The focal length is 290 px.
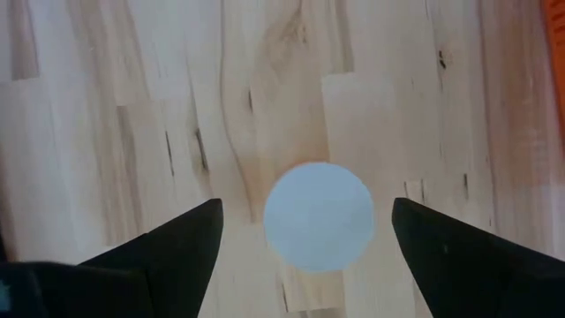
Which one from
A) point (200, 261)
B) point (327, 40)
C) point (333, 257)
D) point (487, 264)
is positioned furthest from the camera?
point (327, 40)

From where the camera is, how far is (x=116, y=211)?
189 millimetres

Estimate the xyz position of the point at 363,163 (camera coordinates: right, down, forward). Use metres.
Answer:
(0.049, 0.001, 0.178)

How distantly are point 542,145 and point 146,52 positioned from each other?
25.1 cm

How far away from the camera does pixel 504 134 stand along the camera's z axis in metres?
0.172

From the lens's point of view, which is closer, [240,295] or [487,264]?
[487,264]

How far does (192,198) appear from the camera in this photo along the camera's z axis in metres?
0.185

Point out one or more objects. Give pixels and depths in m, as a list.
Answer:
- white cap (318, 216): 0.114 m

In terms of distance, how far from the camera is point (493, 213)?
17.6 cm

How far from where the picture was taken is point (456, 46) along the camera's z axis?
0.555ft

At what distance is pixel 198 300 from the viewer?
0.085m

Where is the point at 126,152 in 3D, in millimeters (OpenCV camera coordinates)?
(-103, -6, 185)

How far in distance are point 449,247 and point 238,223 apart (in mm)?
134

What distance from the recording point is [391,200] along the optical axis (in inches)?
7.04

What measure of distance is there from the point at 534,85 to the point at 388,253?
134 millimetres

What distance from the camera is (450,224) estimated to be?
0.262 ft

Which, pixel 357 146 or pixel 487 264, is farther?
pixel 357 146

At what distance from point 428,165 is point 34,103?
0.842 ft
